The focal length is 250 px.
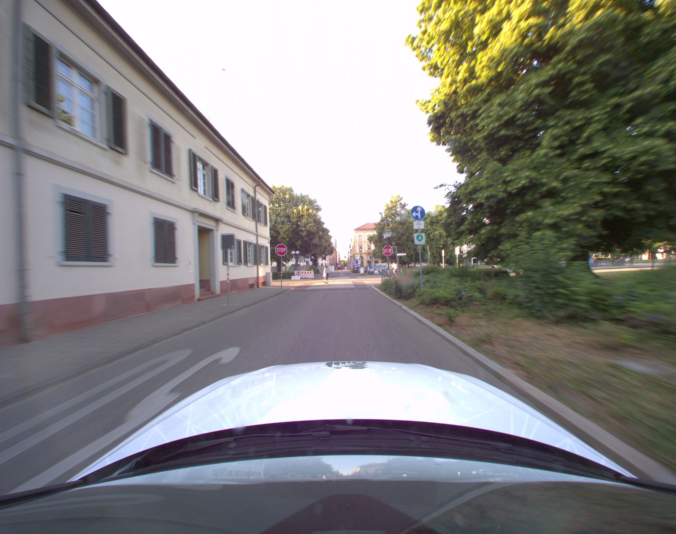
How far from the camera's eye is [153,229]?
8.95 m

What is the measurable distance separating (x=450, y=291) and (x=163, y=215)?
10576 mm

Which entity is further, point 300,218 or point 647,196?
point 300,218

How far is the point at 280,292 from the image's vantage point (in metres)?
16.3

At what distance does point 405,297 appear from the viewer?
10.5 m

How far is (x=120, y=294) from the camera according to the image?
7.57m

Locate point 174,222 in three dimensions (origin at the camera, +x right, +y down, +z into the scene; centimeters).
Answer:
(-674, -170, 1012)

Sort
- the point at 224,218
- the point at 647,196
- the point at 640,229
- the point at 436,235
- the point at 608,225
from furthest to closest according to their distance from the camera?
the point at 436,235
the point at 224,218
the point at 608,225
the point at 640,229
the point at 647,196

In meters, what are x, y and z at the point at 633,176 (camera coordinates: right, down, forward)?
(8.58, -2.60, 7.46)

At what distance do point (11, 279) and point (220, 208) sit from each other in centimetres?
944

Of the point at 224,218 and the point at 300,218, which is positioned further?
the point at 300,218

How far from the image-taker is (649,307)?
13.2 ft

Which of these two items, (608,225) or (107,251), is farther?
(608,225)

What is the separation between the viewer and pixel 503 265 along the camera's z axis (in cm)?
868

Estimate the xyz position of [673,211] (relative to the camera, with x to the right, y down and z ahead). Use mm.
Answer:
(10768, -1755, 8245)

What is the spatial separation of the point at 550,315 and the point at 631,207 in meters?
6.16

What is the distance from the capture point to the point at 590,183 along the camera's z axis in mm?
7828

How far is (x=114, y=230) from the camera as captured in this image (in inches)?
294

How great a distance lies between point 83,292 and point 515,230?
13.1 metres

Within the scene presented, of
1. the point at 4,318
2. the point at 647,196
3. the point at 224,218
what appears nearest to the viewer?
the point at 4,318

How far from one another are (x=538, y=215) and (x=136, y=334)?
38.5 feet

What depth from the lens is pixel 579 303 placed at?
17.2 ft

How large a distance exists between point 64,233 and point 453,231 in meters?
13.6
